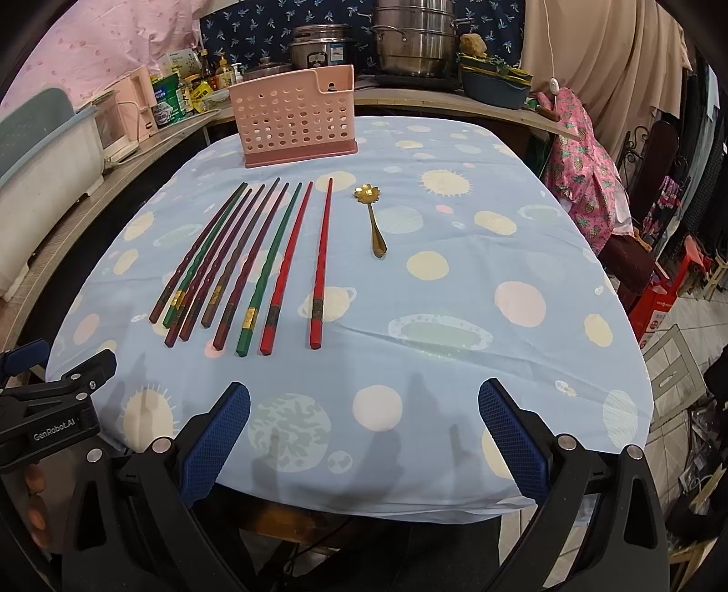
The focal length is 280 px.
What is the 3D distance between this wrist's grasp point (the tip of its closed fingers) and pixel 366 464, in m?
0.054

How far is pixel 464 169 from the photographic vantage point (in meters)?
0.351

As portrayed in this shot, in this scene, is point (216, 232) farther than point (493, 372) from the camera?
Yes

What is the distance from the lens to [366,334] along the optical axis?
19.5 centimetres

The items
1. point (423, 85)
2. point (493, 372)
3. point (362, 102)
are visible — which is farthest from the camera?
point (423, 85)

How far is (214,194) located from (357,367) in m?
0.336

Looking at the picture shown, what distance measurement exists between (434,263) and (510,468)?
18.3 centimetres

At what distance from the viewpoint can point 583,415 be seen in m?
0.142

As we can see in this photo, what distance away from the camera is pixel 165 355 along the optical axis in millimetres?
187

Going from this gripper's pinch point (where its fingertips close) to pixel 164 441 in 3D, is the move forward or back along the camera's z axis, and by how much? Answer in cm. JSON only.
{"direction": "back", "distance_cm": 6.6}

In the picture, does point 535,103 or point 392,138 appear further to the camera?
point 535,103

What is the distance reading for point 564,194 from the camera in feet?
2.309

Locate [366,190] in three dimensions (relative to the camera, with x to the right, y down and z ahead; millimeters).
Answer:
(1, -129, 298)

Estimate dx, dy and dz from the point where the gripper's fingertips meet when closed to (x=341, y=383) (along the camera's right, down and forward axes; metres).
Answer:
(-0.017, 0.013, 0.044)

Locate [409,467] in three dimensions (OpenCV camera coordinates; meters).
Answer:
(0.024, 0.091, 0.139)

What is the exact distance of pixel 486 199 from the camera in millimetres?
301

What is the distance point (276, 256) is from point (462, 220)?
0.623 feet

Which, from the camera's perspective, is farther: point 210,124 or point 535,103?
point 535,103

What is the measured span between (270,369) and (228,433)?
9.5cm

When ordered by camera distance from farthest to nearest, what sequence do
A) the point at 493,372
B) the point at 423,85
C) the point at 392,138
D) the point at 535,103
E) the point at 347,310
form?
the point at 535,103 → the point at 423,85 → the point at 392,138 → the point at 347,310 → the point at 493,372

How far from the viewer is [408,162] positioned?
361 mm

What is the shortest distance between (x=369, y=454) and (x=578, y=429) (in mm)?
142

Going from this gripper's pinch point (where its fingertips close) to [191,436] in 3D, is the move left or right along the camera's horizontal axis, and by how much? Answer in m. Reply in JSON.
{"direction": "left", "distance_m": 0.055}

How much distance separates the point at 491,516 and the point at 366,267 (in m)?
0.211

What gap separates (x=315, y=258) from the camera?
24.5 cm

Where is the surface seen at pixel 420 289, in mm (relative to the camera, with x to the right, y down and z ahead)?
(43, -13, 218)

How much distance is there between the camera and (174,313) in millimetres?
213
